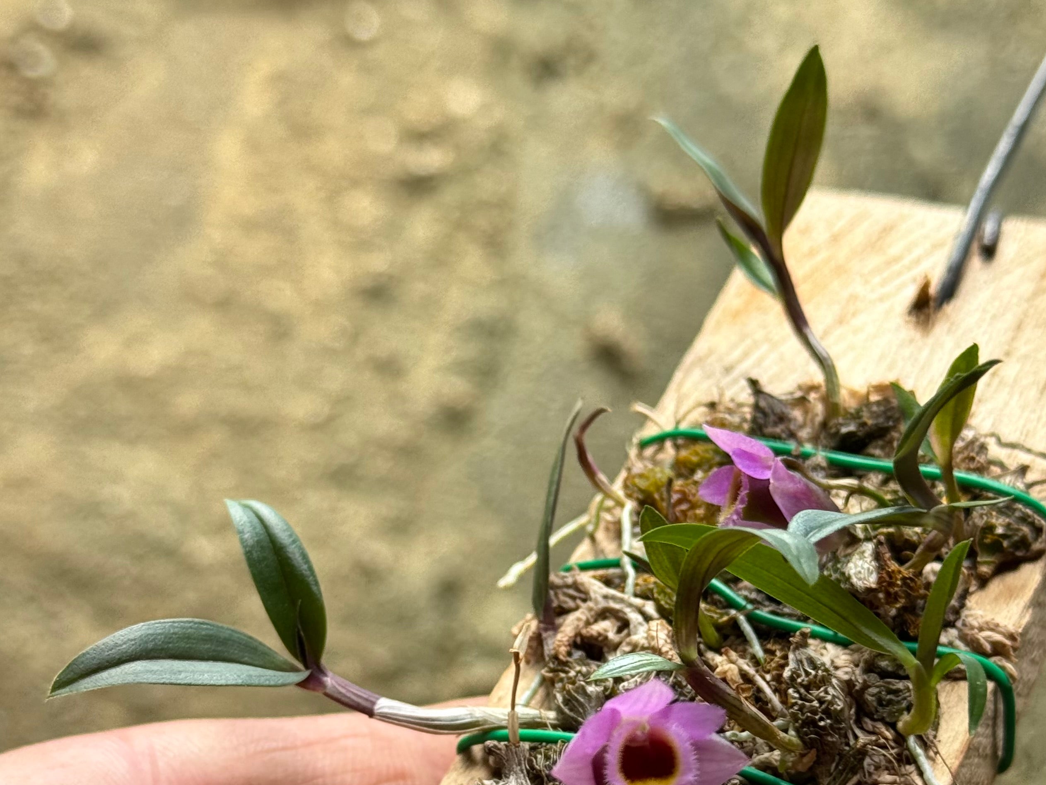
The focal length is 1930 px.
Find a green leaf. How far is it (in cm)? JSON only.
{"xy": [795, 590], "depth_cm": 15.2}
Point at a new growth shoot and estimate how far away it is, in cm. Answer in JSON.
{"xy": [777, 202], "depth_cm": 17.3}
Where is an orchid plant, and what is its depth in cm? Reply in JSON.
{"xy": [257, 658], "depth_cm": 15.9}
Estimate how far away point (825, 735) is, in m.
0.157
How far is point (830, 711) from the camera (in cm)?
15.7
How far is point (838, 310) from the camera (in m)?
0.195
